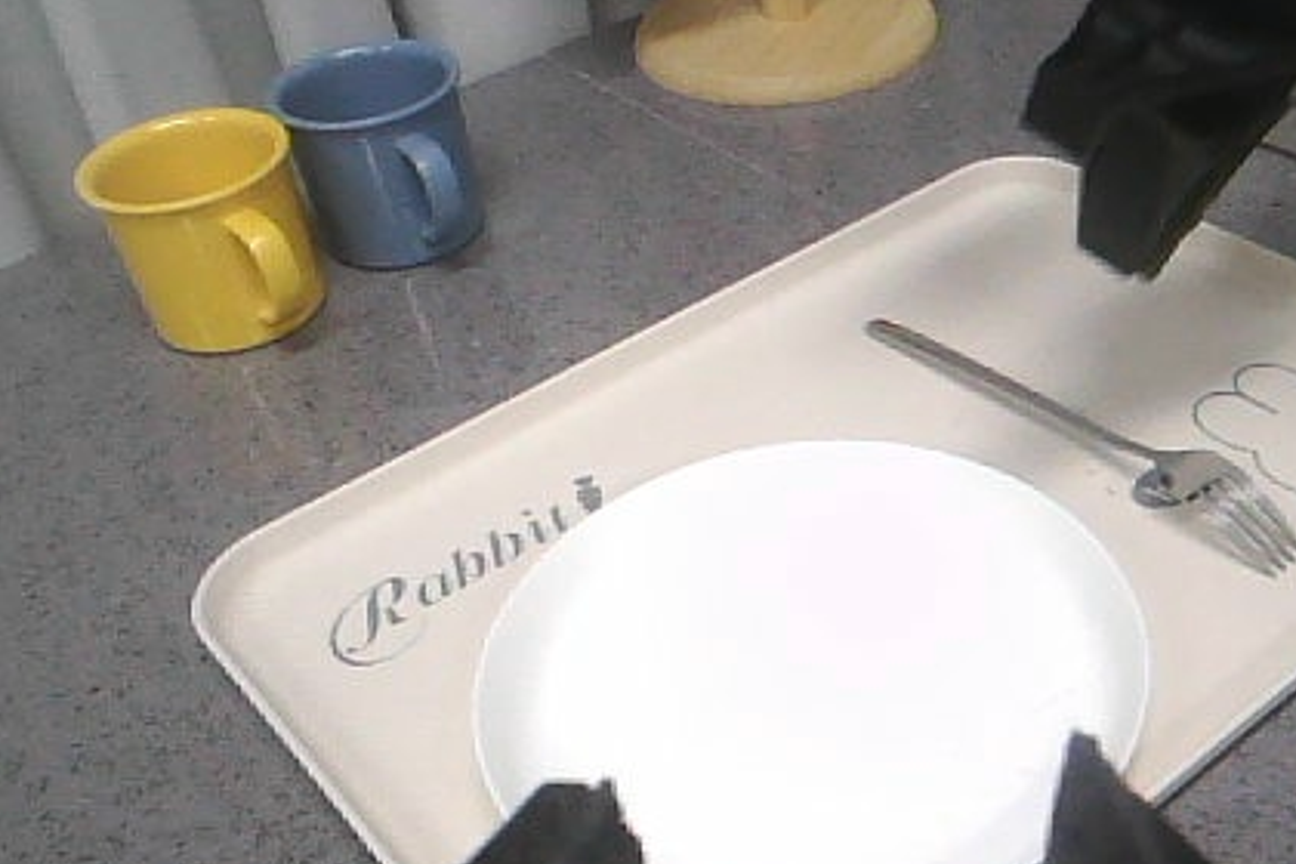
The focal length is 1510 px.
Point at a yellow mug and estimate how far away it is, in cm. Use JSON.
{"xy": [195, 195], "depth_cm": 58.4}
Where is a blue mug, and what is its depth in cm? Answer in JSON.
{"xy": [374, 118], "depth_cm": 57.0}
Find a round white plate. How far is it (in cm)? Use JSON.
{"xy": [825, 658], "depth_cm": 43.1}
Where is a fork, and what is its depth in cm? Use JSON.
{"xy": [1195, 482], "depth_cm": 48.1}
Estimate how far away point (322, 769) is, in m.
0.413
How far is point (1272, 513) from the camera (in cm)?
46.9
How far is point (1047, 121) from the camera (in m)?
0.393
